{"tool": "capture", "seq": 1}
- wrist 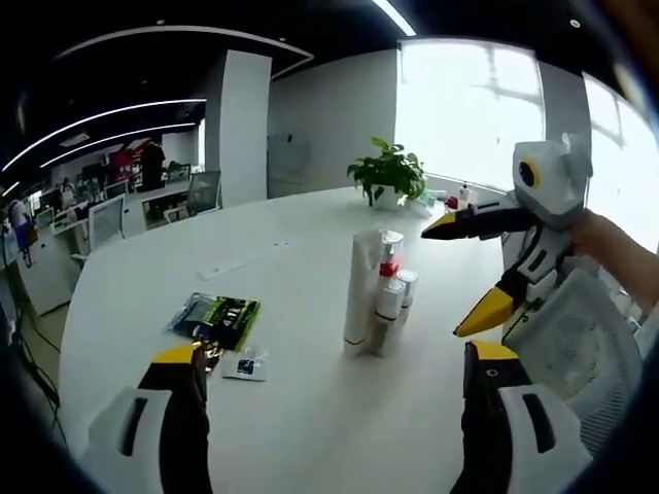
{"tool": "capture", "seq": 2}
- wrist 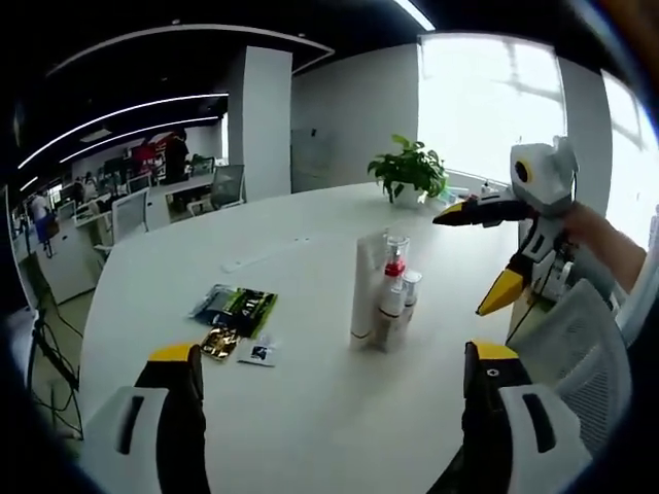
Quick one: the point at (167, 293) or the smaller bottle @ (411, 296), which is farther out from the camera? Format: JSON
{"estimate": "point at (167, 293)"}

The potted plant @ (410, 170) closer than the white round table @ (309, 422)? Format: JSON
{"estimate": false}

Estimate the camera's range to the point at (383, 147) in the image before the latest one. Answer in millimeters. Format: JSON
{"estimate_mm": 1018}

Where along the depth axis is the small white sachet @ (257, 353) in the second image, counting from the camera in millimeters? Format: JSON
{"estimate_mm": 292}

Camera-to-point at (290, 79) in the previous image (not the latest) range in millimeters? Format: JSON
{"estimate_mm": 2920}

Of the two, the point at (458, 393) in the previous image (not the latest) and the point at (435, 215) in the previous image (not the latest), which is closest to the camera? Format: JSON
{"estimate": "point at (458, 393) in the previous image (not the latest)"}

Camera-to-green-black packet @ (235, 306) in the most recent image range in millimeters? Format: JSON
{"estimate_mm": 380}

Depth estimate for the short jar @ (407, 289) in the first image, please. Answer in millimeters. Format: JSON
{"estimate_mm": 263}

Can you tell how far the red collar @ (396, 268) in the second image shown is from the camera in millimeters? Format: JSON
{"estimate_mm": 287}

